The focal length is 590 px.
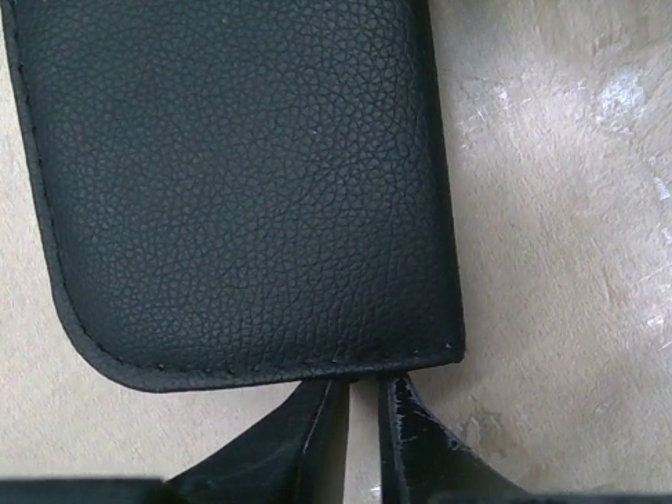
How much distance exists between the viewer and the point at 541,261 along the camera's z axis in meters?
0.14

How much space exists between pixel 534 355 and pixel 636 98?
64 millimetres

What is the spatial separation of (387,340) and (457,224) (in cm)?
3.5

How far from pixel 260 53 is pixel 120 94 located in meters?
0.03

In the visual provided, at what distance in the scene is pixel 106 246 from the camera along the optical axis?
0.14 m

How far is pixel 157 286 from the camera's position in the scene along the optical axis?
0.14 meters

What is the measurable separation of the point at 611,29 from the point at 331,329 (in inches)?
3.59

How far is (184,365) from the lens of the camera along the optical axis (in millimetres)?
135

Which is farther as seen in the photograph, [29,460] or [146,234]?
[29,460]

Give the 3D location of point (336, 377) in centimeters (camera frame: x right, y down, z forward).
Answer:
(0.0, 2.6, 12.5)

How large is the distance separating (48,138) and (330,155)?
6.3 centimetres

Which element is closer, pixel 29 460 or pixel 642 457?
pixel 642 457

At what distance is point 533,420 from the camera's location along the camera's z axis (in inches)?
5.57

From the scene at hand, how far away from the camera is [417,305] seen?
0.413ft

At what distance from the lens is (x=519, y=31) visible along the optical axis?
133mm

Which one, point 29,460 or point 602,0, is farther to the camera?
point 29,460

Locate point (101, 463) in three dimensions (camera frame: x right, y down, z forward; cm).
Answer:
(-6.8, 6.2, 17.8)

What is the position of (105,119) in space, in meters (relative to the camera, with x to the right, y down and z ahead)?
(-0.050, -0.029, 0.135)

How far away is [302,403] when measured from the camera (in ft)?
0.35

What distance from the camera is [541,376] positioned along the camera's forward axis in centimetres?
14.0

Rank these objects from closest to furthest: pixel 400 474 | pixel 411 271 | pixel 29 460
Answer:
pixel 400 474
pixel 411 271
pixel 29 460

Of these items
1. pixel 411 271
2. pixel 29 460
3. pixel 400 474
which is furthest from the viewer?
pixel 29 460

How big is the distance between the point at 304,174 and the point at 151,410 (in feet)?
0.29
